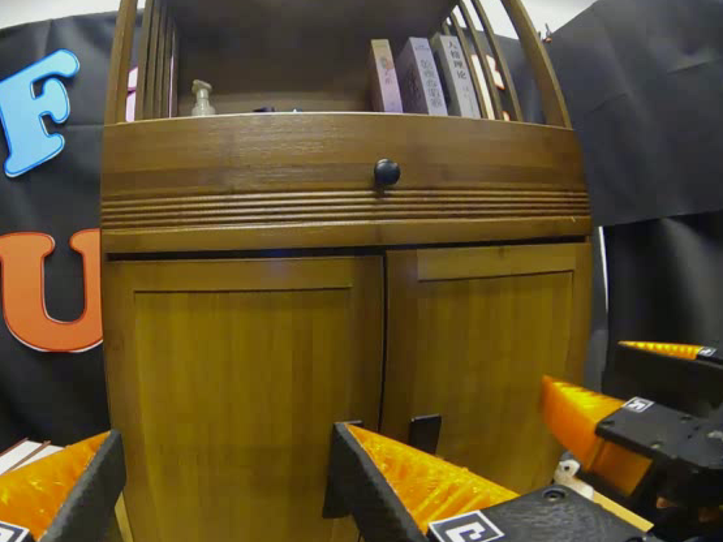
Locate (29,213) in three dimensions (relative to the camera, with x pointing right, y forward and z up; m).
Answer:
(-0.679, 0.654, 0.134)

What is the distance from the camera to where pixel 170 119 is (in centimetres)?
34.7

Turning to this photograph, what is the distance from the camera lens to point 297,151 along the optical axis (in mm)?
377

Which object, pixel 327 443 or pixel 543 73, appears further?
pixel 543 73

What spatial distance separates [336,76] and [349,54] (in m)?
0.067

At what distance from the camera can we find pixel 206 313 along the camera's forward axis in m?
0.355

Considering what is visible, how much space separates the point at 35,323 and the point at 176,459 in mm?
573

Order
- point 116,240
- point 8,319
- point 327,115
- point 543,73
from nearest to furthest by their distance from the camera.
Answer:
1. point 116,240
2. point 327,115
3. point 543,73
4. point 8,319

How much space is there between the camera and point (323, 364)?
0.390 metres

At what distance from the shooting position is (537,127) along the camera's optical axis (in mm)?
452

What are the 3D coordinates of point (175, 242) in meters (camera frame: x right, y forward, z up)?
(-0.165, 0.343, 0.028)

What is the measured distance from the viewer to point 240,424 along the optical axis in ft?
1.219

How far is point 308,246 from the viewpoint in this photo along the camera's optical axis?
1.237 ft

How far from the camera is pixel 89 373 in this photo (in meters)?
0.703

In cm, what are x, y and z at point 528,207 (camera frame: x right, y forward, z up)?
(19.2, 44.1, 7.5)

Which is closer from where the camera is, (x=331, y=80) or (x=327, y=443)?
(x=327, y=443)

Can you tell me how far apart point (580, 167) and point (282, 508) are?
565mm

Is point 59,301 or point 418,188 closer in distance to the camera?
point 418,188

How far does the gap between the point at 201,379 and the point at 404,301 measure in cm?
21.1

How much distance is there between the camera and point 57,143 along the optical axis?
2.228 ft

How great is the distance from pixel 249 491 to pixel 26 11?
195.5 centimetres

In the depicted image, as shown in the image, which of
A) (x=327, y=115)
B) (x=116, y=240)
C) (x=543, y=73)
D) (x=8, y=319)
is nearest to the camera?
(x=116, y=240)

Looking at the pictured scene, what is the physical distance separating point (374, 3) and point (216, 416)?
2.651 feet
